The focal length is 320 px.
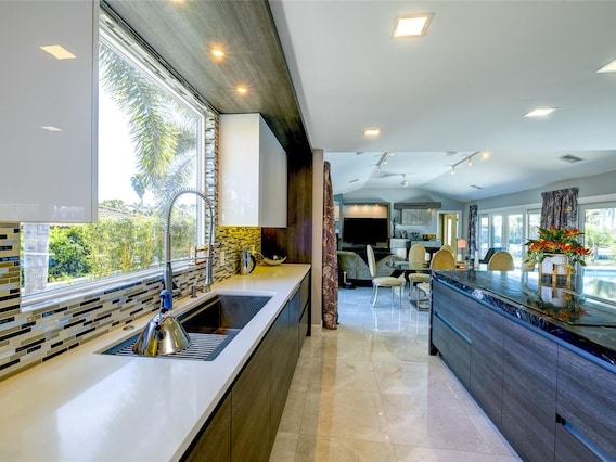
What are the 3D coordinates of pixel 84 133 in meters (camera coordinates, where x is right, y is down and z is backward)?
(-0.57, -0.25, -0.78)

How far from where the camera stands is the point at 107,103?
4.60 ft

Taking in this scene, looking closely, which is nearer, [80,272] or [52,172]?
[52,172]

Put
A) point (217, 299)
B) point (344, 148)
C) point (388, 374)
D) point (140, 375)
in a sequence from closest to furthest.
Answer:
point (140, 375) < point (217, 299) < point (388, 374) < point (344, 148)

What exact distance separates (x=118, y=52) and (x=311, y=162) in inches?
106

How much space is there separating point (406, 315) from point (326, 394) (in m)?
2.83

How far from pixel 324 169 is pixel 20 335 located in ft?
11.8

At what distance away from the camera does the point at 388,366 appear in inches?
122

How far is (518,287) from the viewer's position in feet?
7.62

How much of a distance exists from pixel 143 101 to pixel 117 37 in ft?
1.06

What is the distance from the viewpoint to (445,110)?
280 cm

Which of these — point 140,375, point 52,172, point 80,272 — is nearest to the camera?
point 52,172

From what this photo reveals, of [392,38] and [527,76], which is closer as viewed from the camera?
[392,38]

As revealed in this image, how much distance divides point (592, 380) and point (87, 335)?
198 cm

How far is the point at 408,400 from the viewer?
8.12 feet

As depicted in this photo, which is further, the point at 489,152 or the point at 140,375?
the point at 489,152

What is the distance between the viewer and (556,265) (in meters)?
2.55

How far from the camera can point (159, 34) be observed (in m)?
1.45

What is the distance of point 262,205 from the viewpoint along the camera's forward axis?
2.62m

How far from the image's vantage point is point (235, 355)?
1.10 meters

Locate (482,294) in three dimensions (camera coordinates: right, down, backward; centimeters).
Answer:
(120, 44, -226)

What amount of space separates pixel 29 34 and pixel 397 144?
12.4ft

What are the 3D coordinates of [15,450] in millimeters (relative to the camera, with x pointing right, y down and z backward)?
(-584, 439, -606)
